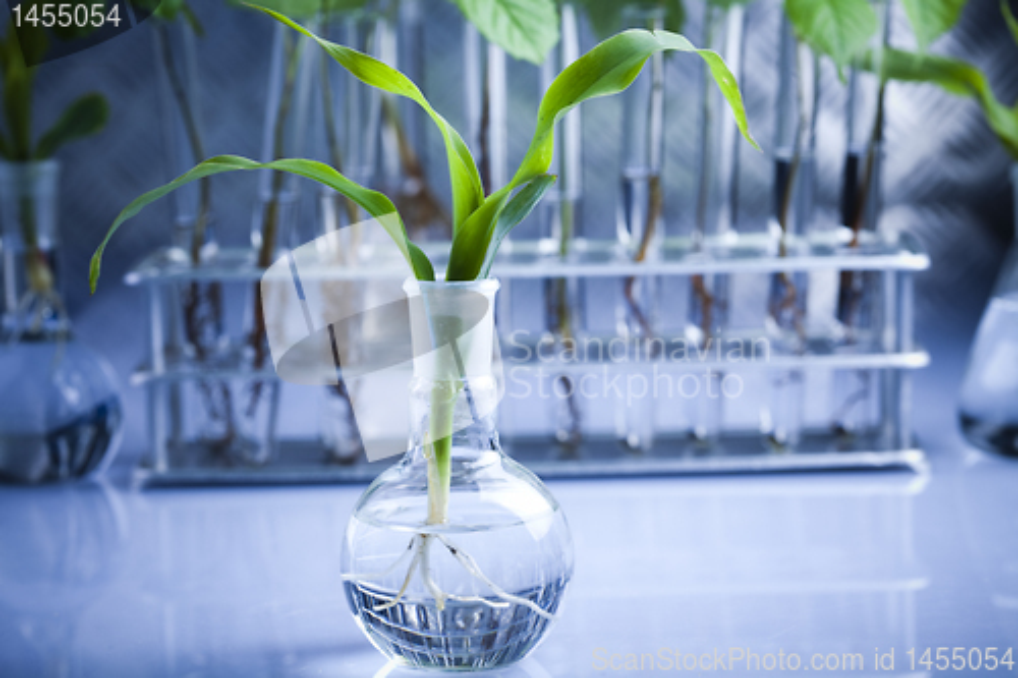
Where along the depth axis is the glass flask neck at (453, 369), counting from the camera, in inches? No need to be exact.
Around 23 in.
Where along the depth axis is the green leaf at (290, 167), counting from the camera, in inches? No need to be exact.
Around 22 in.
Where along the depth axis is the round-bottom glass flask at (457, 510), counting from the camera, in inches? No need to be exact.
Around 23 in.
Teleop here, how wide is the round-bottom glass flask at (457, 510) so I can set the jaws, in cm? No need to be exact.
Around 8 cm.
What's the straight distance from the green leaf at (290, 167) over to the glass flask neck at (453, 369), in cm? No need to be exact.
Around 9 cm.
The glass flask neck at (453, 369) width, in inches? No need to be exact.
Around 1 in.
